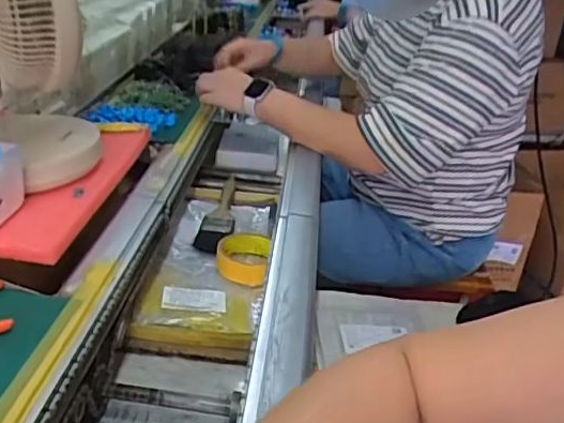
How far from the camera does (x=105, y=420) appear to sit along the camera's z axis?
57.4 cm

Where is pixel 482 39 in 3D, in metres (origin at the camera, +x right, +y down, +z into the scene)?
(0.252, -0.218, 0.804)

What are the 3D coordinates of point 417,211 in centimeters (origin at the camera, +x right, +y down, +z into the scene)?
(21.4, 0.0, 99.5)

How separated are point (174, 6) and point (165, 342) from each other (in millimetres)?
1587

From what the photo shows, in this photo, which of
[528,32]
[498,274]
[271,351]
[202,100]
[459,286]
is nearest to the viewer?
[271,351]

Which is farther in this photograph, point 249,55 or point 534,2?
point 249,55

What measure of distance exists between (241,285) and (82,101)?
628mm

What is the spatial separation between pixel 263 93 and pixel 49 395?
1.902 ft

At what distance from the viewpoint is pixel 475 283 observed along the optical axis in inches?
44.61

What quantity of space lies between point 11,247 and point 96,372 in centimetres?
14.4

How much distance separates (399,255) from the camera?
104.7 centimetres

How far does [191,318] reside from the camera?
677 mm

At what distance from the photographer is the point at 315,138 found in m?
1.054

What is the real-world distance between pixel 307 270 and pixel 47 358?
0.270m

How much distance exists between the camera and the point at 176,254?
0.793m

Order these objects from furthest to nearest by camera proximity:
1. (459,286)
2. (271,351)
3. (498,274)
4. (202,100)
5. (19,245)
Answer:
(498,274)
(459,286)
(202,100)
(19,245)
(271,351)

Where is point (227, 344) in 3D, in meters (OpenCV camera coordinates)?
(-0.060, 0.145, 0.666)

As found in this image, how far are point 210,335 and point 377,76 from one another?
474mm

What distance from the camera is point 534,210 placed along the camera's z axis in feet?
5.241

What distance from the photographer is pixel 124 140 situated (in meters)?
0.825

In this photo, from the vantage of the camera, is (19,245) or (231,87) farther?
(231,87)

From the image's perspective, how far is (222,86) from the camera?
36.46 inches

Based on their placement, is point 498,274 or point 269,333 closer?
point 269,333
